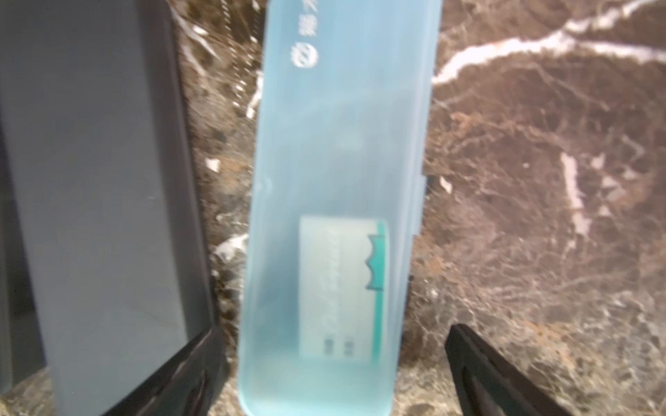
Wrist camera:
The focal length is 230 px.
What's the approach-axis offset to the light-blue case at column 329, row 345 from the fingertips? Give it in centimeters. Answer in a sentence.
Moving straight along its axis, the tool tip reaches the level of the light-blue case at column 329, row 345 after 0.7 centimeters.
